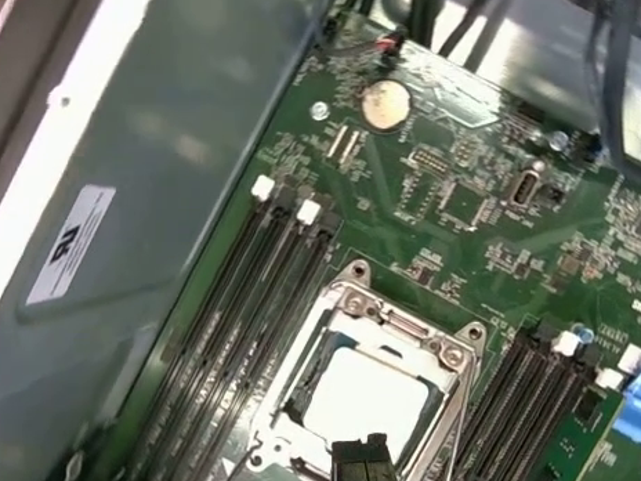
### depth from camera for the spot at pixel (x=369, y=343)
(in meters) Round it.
roughly 0.23 meters

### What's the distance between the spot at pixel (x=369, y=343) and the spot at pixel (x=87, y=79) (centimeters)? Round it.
roughly 17 centimeters

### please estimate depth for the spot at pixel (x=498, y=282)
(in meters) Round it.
roughly 0.23 meters

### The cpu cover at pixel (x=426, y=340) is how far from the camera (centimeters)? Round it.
roughly 23 centimeters

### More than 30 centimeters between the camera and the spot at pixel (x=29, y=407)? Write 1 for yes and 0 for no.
0

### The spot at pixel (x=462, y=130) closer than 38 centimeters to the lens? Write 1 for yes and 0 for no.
1

